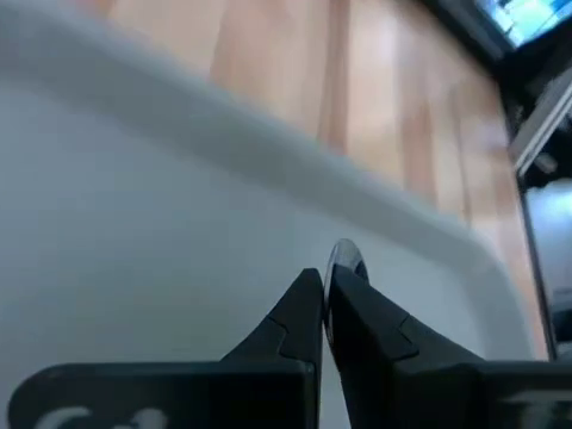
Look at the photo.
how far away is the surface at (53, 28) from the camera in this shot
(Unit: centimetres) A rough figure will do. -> 12 cm
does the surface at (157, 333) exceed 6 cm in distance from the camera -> yes
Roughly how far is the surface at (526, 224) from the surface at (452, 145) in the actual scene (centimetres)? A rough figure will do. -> 12 cm
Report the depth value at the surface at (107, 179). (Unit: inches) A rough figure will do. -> 5 in
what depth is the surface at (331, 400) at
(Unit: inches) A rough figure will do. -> 6 in
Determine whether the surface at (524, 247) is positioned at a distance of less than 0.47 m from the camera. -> yes
